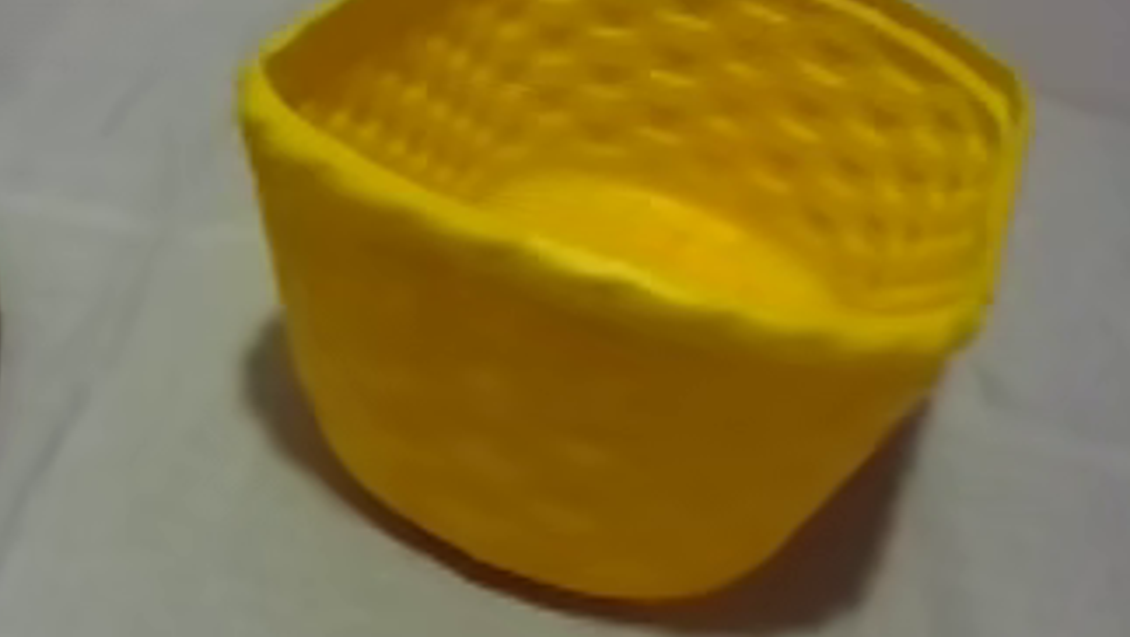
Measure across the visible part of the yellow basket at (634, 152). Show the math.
Actual size: about 16.0 cm
Edge pixels: (248, 126), (944, 358)
Size in the image = sqrt((944 - 248)^2 + (358 - 126)^2) = 734 px
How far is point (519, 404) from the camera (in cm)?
29.7
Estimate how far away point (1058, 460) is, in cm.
42.3
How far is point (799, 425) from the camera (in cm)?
29.0
